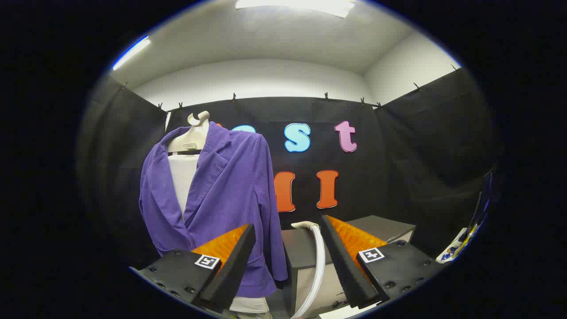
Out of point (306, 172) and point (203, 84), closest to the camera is point (306, 172).
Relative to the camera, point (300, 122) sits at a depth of 109.3cm.
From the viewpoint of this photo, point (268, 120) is 107.8cm away.
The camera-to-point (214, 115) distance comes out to 106.5cm.
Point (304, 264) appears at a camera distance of 31.4cm.
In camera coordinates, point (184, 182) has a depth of 30.1cm.
